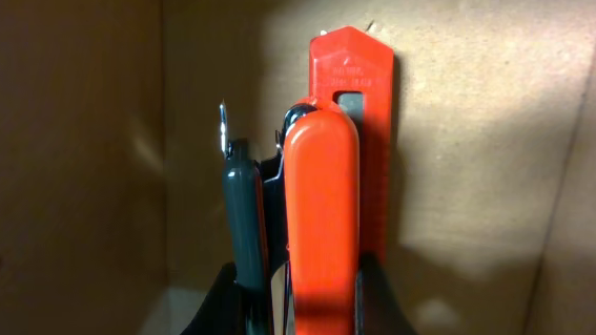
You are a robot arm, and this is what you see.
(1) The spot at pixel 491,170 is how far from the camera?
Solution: Approx. 10.6 centimeters.
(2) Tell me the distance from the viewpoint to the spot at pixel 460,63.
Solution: Approx. 10.0 centimeters.
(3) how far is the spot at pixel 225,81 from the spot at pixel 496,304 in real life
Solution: Approx. 11.8 centimeters.
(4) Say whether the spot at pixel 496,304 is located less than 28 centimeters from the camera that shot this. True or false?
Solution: True.
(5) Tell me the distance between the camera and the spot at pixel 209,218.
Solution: Approx. 12.3 centimeters.
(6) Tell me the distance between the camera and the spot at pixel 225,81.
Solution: Approx. 11.1 centimeters.
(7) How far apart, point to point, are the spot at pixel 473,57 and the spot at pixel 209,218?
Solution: Approx. 10.1 centimeters.
